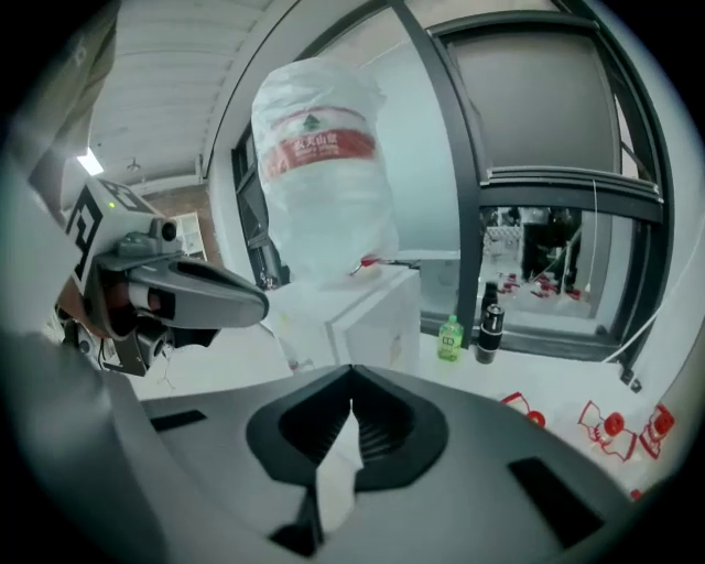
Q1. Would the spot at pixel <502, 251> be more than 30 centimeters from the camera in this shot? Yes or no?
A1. Yes

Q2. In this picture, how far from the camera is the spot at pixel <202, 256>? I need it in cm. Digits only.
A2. 222.2

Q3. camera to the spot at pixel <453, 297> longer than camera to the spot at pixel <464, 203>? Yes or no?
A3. Yes

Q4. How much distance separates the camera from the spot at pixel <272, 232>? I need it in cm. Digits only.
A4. 30.8

